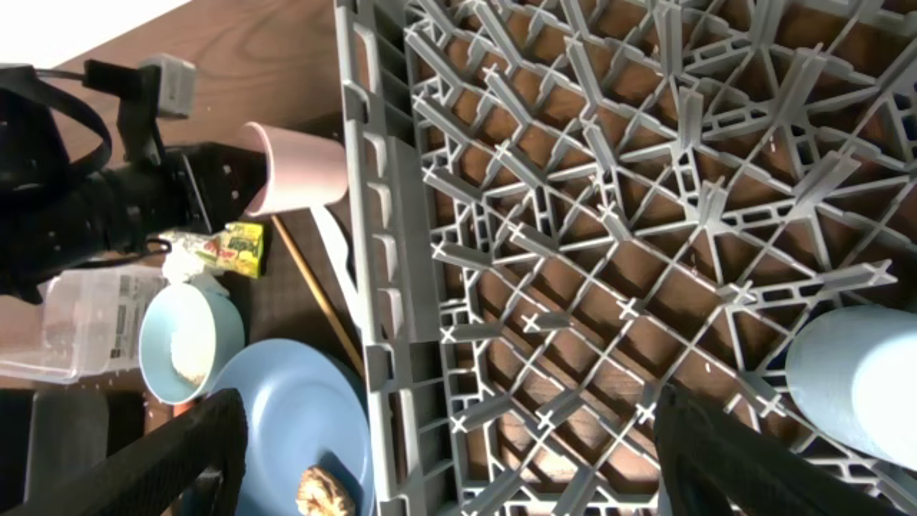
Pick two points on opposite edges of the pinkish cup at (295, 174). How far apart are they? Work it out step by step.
Real size ≈ 6.5 cm
Edge pixels: (292, 132), (298, 207)
Apparent size = √((298 − 292)² + (207 − 132)²) = 75 px
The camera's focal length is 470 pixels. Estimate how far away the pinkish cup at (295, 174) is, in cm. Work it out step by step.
Depth = focal length × real size ÷ apparent size = 470 × 6.5 ÷ 75 = 40.7 cm
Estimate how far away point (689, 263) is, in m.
0.31
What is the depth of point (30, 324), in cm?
67.7
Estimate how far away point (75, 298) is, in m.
0.63
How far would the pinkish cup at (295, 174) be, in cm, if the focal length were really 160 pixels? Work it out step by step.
Depth = focal length × real size ÷ apparent size = 160 × 6.5 ÷ 75 = 13.9 cm
